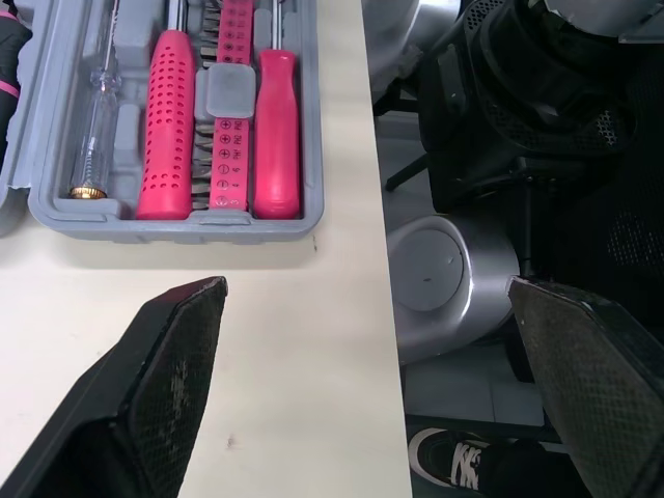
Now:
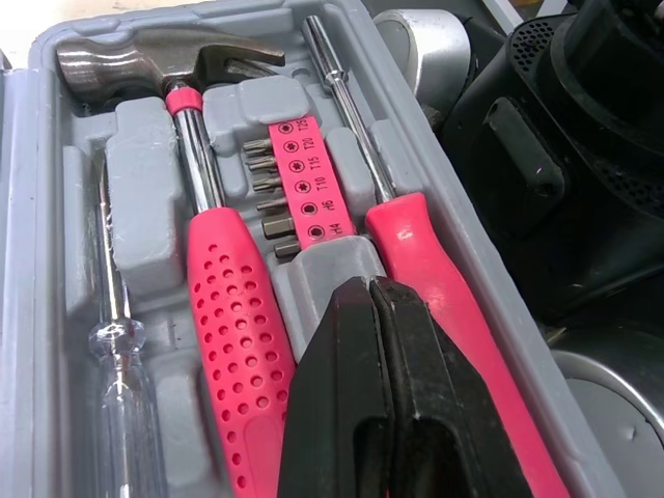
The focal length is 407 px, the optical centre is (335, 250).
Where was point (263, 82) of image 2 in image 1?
out of view
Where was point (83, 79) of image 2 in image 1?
out of view
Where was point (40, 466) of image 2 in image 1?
[58, 111]
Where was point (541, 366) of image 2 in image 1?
[317, 152]
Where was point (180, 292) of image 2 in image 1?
[145, 71]
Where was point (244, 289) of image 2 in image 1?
[177, 72]
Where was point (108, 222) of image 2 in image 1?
[115, 20]
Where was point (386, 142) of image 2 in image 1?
[290, 27]
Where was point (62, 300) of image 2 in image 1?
[81, 48]
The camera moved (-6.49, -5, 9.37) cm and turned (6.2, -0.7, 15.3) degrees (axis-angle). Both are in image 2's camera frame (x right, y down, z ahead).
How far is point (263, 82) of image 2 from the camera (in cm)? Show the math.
Same point in image 1: out of view, so can't triangulate
Depth ≈ 13.1 cm
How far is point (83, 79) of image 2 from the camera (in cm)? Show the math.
Same point in image 1: out of view, so can't triangulate
Depth ≈ 12.8 cm
